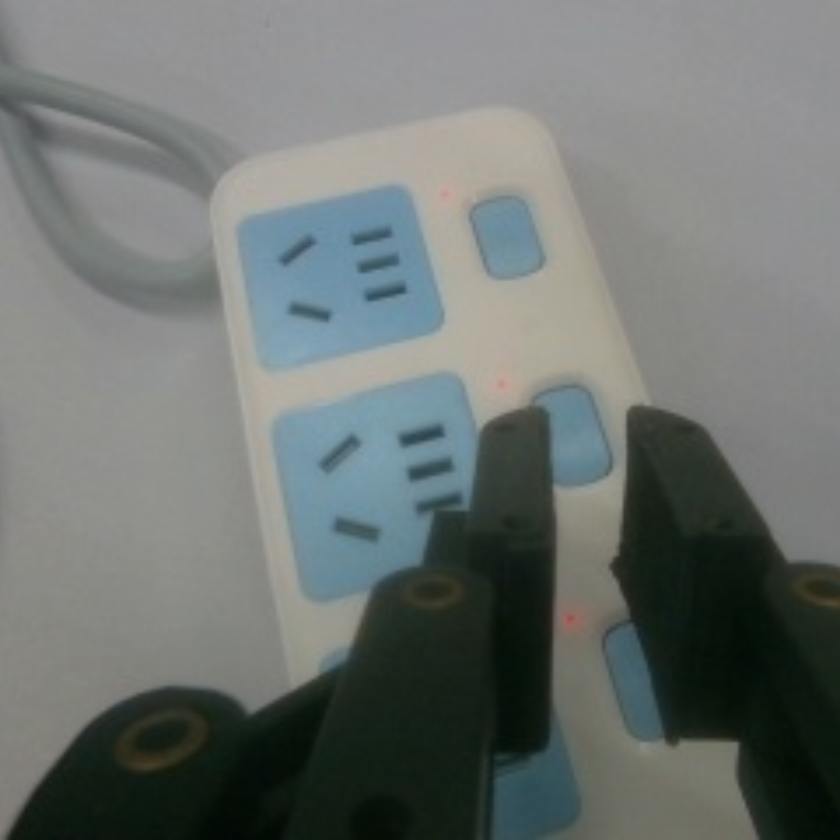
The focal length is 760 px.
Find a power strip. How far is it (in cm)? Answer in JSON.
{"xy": [414, 292], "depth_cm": 14.2}
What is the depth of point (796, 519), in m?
0.160
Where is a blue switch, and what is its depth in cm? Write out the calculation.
Position in the image: (502, 225)
Endpoints: (482, 245), (535, 228)
Apparent size = sqrt((535 - 482)**2 + (245 - 228)**2) = 56 px
Actual size ~ 1.1 cm
Depth = focal length * actual size / apparent size = 760 * 1.1 / 56 = 14.9 cm
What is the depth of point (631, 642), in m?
0.121
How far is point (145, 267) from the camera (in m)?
0.171
